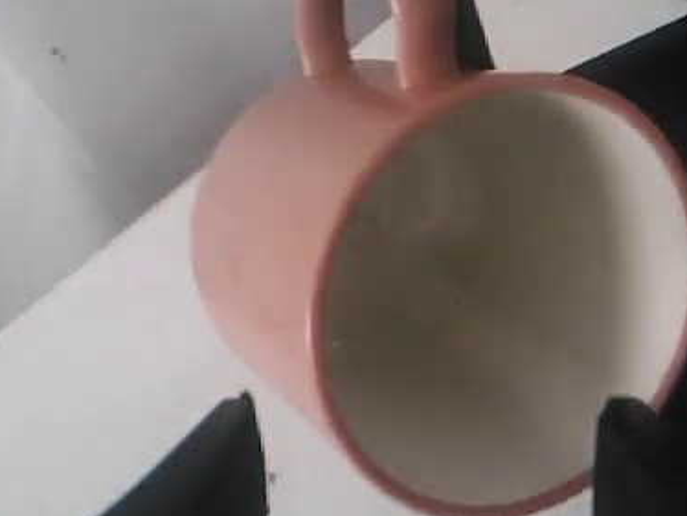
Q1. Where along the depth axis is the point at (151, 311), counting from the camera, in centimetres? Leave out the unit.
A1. 58.2

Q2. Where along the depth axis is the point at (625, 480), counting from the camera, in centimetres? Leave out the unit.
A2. 10.0

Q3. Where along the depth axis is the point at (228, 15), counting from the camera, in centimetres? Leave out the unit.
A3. 67.4

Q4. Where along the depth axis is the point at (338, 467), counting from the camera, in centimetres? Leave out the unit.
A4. 44.4

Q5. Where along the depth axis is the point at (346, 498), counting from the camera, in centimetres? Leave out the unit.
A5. 43.0

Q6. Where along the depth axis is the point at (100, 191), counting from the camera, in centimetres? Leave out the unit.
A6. 68.0

